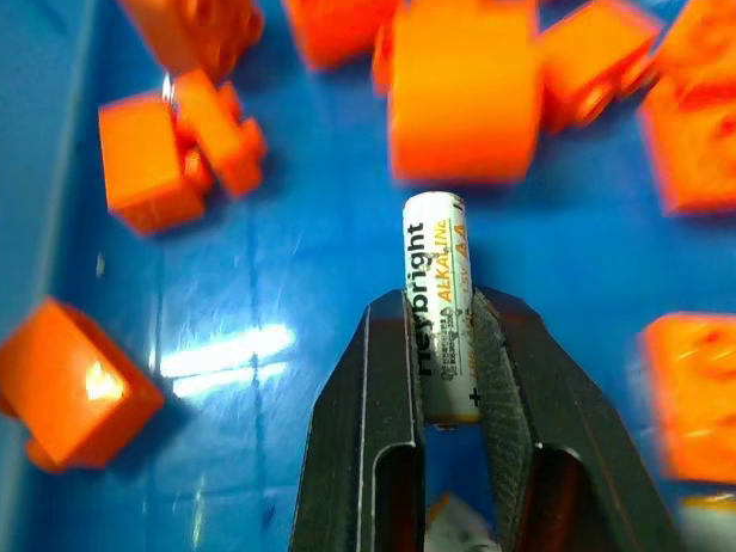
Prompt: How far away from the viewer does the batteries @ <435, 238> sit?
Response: The batteries @ <435, 238> is at a depth of 100 millimetres.

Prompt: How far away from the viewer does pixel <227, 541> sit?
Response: Pixel <227, 541> is at a depth of 94 millimetres.

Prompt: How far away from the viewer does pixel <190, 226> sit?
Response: Pixel <190, 226> is at a depth of 125 millimetres.

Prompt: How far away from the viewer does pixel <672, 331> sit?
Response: Pixel <672, 331> is at a depth of 96 millimetres.

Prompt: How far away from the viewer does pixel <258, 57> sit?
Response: Pixel <258, 57> is at a depth of 149 millimetres.

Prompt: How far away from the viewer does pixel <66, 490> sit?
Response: Pixel <66, 490> is at a depth of 100 millimetres.

